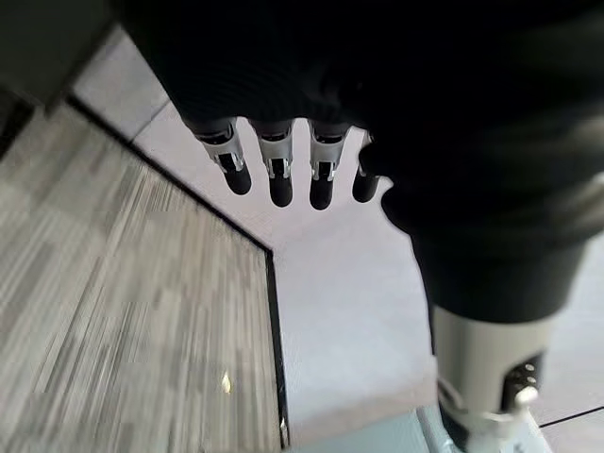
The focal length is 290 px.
which nearer point (357,273) vs point (153,409): point (153,409)
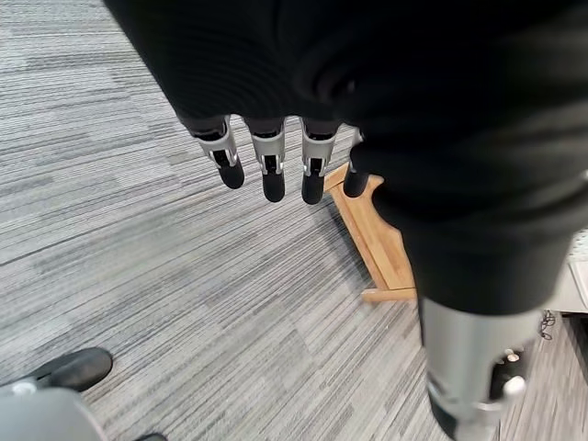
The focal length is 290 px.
which nearer point (278,70) vs point (116,251): point (278,70)
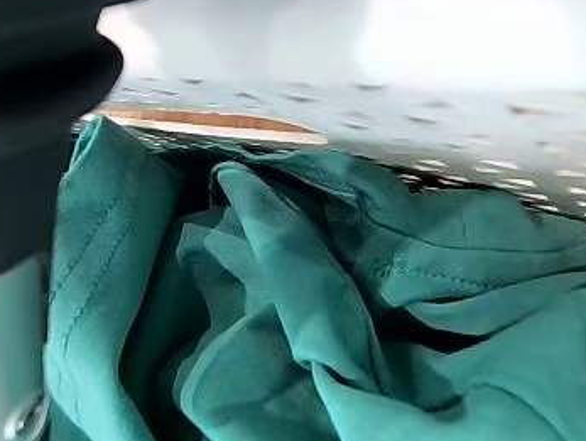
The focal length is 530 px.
which nearer point (368,294) vs point (553,350): point (553,350)
